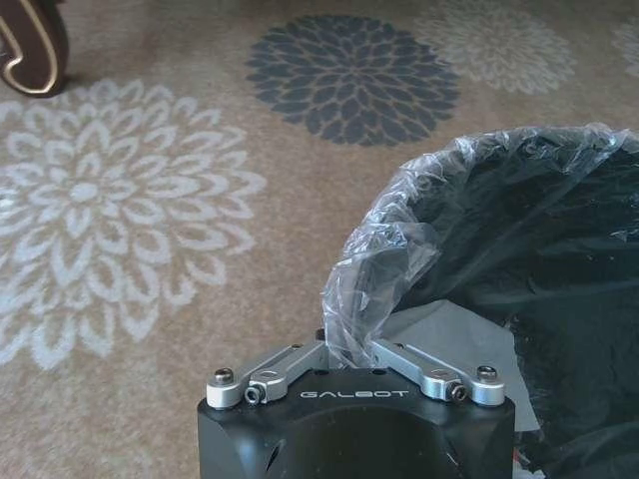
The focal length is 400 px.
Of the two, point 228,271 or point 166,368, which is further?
point 228,271

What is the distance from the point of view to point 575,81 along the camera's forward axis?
761mm

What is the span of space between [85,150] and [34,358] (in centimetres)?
28.5

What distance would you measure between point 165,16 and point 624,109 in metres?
0.870

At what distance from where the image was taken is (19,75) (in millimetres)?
546

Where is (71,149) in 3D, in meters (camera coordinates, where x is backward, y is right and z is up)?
(-0.531, -0.340, 0.131)

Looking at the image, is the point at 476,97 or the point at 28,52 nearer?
the point at 28,52

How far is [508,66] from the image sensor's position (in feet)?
2.499

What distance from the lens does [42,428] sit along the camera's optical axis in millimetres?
357

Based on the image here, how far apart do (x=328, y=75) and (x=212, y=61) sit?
201mm

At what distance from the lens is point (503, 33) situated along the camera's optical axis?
824 mm

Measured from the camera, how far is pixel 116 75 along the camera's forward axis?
619 millimetres

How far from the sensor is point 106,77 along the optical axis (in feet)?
2.014

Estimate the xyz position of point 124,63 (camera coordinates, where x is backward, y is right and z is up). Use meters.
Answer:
(-0.636, -0.321, 0.297)

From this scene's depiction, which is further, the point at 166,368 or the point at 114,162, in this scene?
the point at 114,162

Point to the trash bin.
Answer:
(520, 299)

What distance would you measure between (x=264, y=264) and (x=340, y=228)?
113 mm

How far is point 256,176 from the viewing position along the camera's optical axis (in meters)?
0.543

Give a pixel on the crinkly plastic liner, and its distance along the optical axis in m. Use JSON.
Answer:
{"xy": [385, 265], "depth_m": 0.166}
